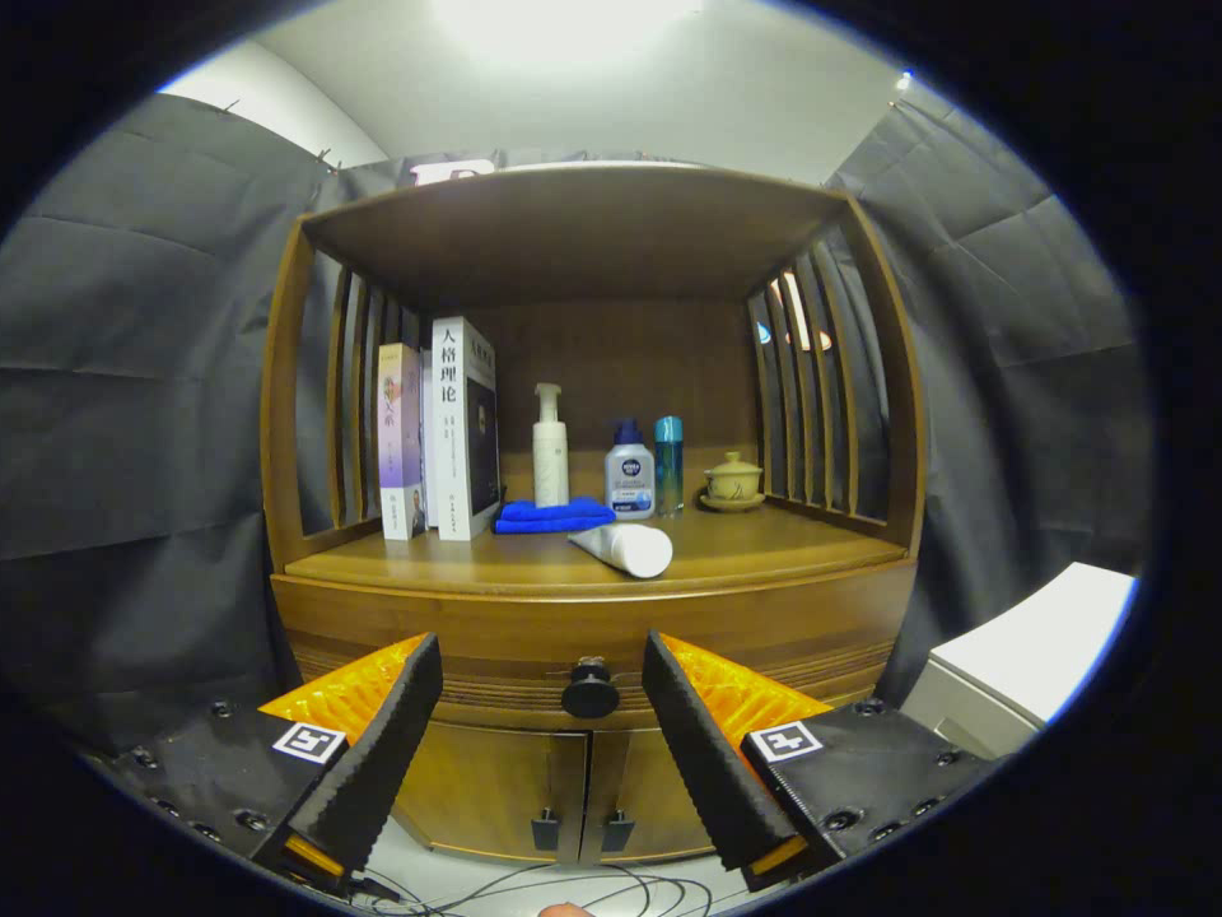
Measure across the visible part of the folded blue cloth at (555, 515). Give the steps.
Physical span ≈ 13.3 cm
Endpoints: (496, 518), (614, 514)
Span in the image = √((614 - 496)² + (518 - 514)²) = 118 px
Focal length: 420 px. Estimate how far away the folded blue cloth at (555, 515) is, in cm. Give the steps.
Depth = focal length · physical span / span in the image = 420 · 13.3 / 118 = 47.3 cm
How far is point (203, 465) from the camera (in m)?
0.593
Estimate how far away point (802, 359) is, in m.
0.441
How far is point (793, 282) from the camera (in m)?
0.437
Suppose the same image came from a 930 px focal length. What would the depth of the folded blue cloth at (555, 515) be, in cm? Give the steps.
Depth = focal length · physical span / span in the image = 930 · 13.3 / 118 = 104.8 cm
